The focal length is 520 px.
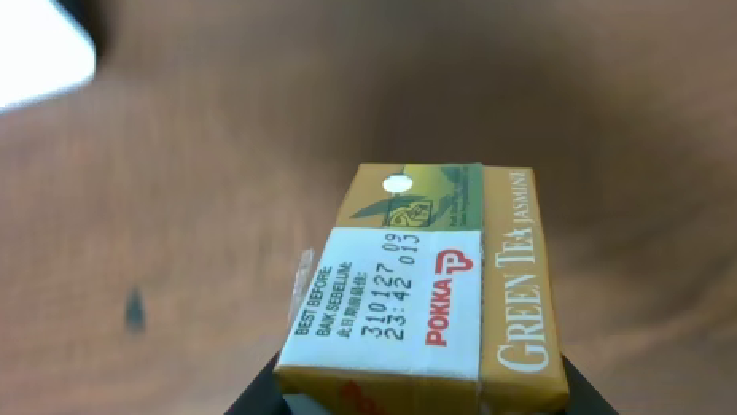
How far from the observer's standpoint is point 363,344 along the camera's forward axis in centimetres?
7.1

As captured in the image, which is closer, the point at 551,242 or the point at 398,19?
the point at 551,242

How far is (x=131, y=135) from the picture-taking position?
0.262 metres

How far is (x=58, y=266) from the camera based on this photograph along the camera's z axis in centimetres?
25.2

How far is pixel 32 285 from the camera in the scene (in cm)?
25.2

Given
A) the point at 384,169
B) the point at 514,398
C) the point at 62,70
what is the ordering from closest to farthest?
the point at 514,398 < the point at 384,169 < the point at 62,70

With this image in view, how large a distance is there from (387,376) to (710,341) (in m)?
0.233

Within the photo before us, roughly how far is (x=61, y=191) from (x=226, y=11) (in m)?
0.120

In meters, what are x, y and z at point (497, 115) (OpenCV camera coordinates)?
(0.066, -0.047, 0.256)

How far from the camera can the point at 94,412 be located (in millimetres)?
241

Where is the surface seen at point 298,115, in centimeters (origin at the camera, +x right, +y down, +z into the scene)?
(-3.4, -4.6, 26.0)

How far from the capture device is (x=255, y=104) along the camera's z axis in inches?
10.31

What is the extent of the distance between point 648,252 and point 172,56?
0.842 feet

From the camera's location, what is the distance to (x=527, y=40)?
0.859 feet

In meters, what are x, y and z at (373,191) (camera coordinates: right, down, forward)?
(0.001, -0.003, 0.101)

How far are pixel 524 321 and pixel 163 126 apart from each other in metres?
0.233

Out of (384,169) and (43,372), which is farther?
(43,372)

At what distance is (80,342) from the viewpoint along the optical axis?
246 millimetres

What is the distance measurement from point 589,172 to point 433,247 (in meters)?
0.192

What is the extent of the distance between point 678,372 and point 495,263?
0.672ft

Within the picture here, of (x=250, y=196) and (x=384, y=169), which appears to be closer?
(x=384, y=169)

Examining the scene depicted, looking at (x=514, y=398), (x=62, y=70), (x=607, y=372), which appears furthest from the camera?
(x=62, y=70)

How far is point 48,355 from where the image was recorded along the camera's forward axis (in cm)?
24.6
